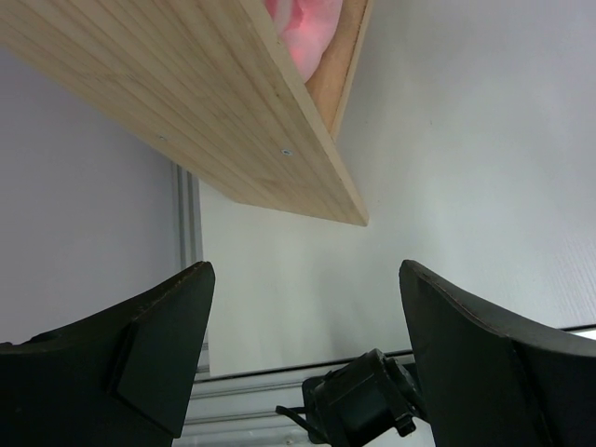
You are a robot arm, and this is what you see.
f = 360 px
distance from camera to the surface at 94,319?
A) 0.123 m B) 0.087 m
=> B
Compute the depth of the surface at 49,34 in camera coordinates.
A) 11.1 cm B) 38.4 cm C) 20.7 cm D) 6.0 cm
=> C
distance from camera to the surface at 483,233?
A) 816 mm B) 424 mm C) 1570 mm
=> B
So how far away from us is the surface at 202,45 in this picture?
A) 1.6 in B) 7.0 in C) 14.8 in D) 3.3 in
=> B
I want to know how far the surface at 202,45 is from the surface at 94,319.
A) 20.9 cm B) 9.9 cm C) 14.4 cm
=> C
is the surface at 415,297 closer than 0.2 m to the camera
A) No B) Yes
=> B
